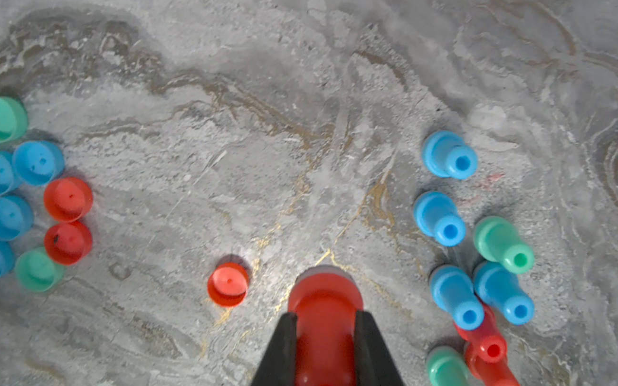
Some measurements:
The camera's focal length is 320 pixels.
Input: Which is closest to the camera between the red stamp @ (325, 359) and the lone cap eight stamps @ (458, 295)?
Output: red stamp
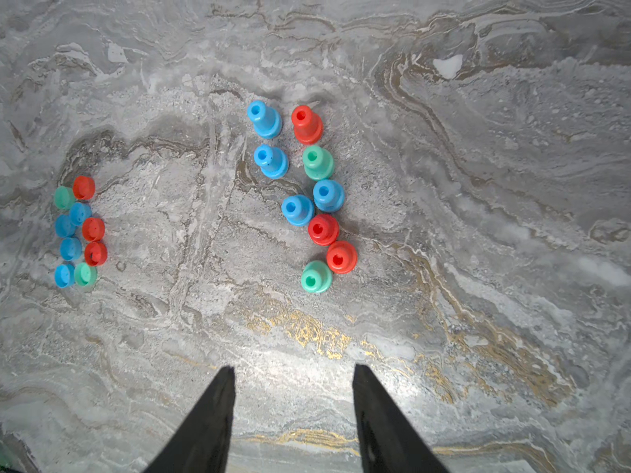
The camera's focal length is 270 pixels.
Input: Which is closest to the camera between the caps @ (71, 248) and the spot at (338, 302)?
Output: spot at (338, 302)
